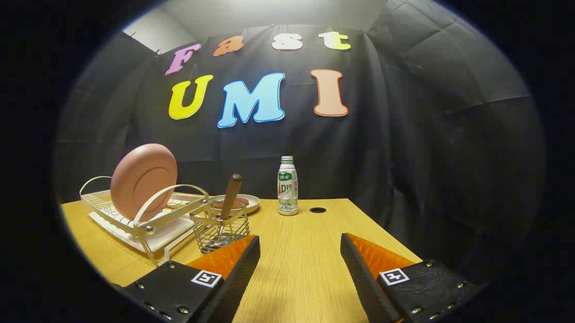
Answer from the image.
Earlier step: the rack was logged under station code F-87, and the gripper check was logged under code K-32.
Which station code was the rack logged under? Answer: Station code F-87
Report the depth value at the bottle at pixel (288, 185). Answer in meters. Answer: 0.466 meters
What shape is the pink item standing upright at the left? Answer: It is round, like a disc.
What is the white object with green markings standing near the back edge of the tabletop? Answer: It is a bottle.
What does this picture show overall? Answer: A two-fingered gripper is seen over a wooden table holding kitchen items, with a black curtain decorated with colourful letters behind it.
